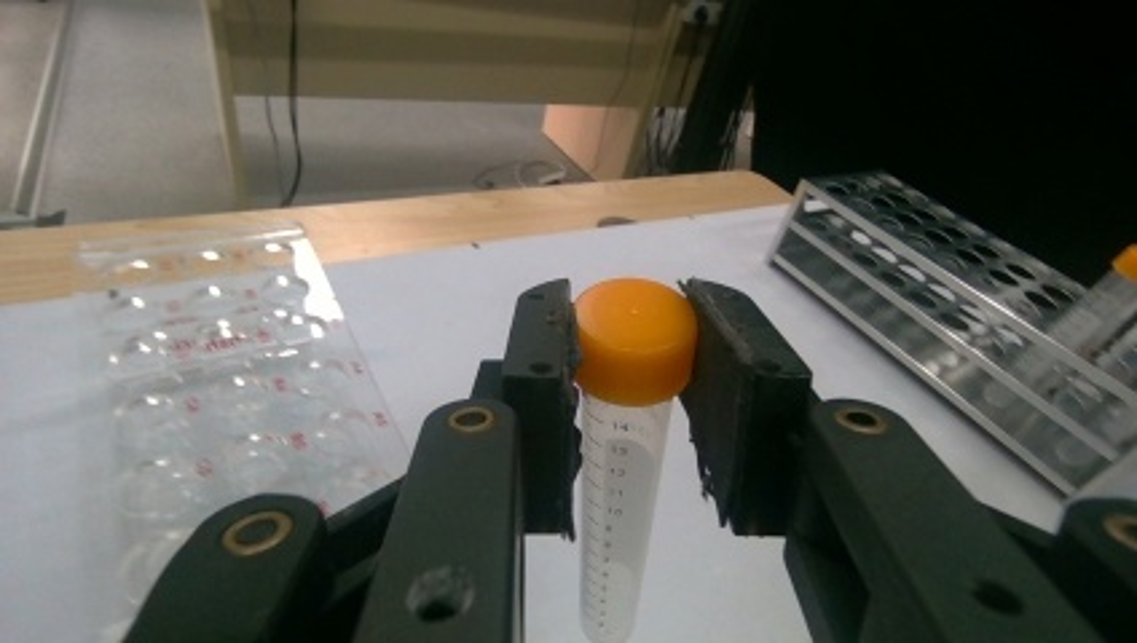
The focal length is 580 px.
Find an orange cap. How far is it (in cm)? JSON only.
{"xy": [636, 328], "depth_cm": 9.2}
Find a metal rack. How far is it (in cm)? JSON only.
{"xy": [1068, 408], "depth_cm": 31.0}
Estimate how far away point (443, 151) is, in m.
2.047
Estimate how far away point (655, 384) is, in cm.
9.1
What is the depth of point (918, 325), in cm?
38.5
